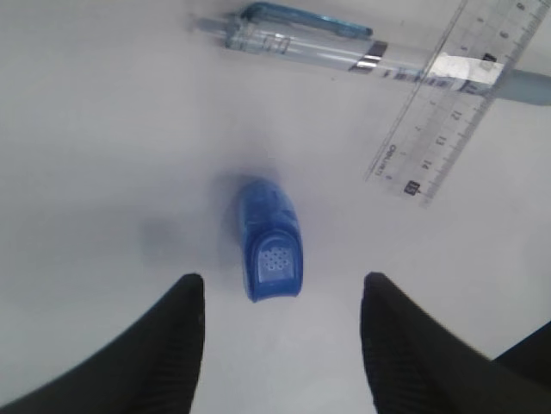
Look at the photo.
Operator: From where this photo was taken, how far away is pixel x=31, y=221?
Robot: 5.9 inches.
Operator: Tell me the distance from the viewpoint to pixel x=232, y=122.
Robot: 5.9 inches.
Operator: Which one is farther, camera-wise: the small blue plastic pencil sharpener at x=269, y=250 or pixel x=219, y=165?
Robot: Pixel x=219, y=165.
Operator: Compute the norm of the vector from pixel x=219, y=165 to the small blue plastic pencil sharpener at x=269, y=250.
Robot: 1.6 inches.
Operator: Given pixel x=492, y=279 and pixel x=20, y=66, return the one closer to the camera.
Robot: Pixel x=20, y=66.
